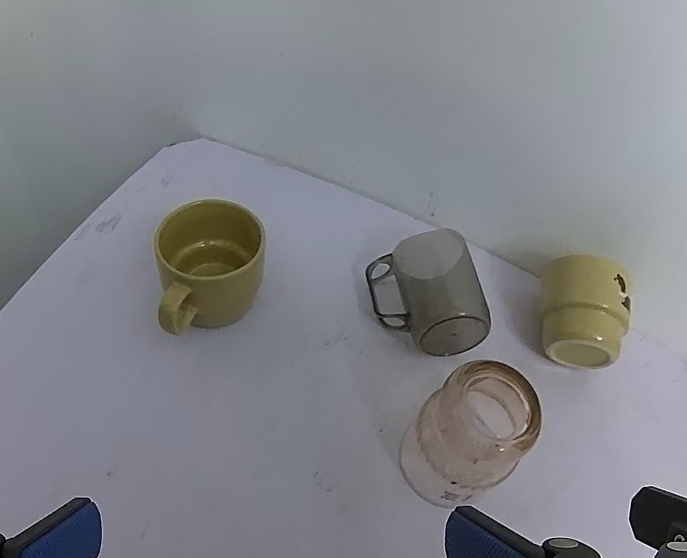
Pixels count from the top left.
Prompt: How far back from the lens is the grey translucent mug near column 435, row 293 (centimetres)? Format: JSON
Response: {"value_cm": 43.5}

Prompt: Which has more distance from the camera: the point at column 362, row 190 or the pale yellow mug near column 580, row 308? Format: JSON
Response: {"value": "point at column 362, row 190"}

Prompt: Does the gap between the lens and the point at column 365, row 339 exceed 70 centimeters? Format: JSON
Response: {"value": false}

